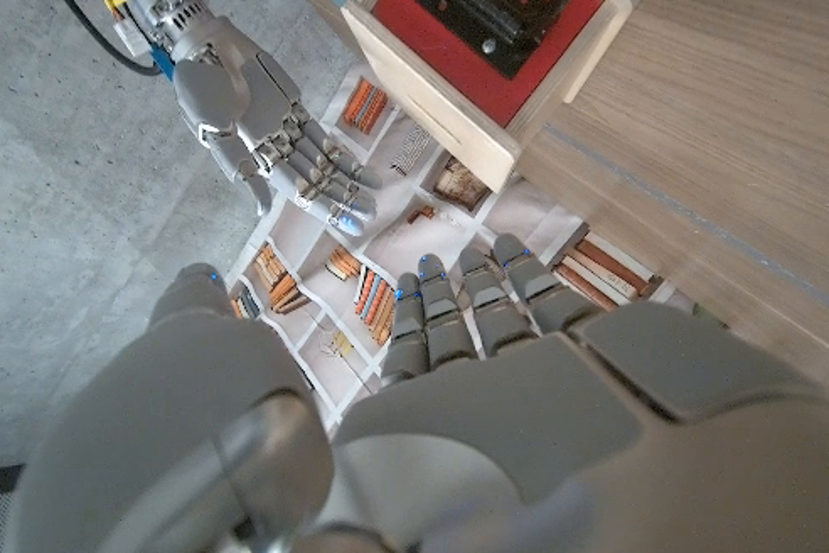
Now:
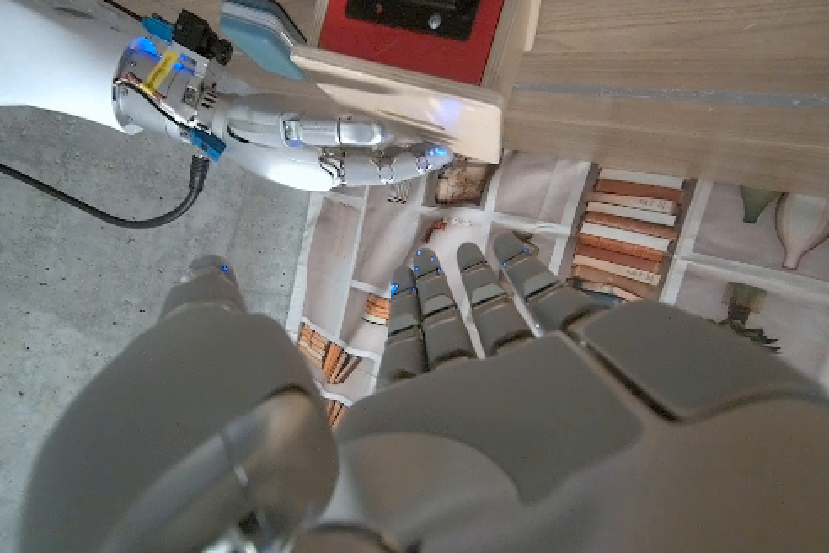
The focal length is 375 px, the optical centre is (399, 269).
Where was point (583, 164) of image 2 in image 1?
[576, 219]
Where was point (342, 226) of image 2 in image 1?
hidden
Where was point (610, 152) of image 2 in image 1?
[602, 221]
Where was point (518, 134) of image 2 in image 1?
[531, 164]
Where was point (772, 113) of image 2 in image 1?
[742, 260]
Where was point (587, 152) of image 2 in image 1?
[583, 211]
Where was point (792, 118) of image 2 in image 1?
[756, 273]
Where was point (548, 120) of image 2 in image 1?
[561, 167]
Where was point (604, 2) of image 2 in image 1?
[646, 98]
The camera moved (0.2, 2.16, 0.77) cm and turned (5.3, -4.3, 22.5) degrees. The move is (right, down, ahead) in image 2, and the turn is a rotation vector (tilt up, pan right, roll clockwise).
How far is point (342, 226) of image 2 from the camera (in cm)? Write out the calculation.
In image 1: hidden, so can't triangulate
Depth by eye ≈ 103.9 cm
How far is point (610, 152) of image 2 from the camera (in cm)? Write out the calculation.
In image 1: (602, 221)
Lens distortion: small, but non-square pixels can throw off triangulation
Depth by eye ≈ 58.4 cm
